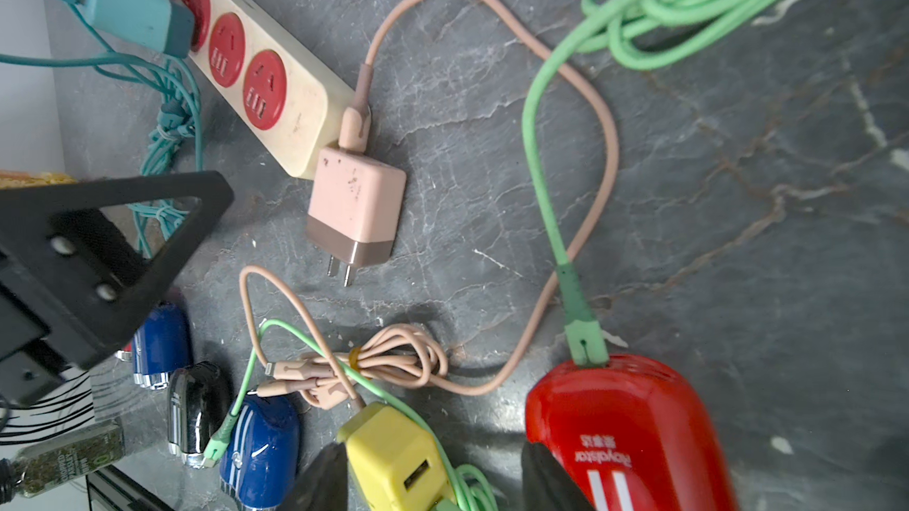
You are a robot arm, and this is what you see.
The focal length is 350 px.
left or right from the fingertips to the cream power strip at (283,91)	left
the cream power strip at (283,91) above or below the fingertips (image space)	above
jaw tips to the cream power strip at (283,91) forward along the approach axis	12.9 centimeters
